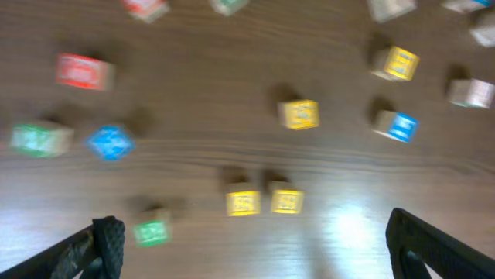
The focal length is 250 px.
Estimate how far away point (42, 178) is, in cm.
29.4
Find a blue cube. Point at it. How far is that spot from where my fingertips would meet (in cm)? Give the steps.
Where the fingertips would meet: at (245, 229), depth: about 9.5 cm
Blue cube: at (110, 142), depth: about 26.8 cm
Ahead = object depth - fingertip depth = 26.8 - 9.5 = 17.3 cm
Right of the fingertips: about -14.6 cm
Down from the fingertips: about -3.1 cm
Straight-line distance = sqrt(ahead^2 + right^2 + down^2) = sqrt(17.3^2 + (-14.6)^2 + (-3.1)^2) = 22.8 cm
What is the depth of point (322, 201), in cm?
35.8
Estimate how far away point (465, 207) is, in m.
0.401
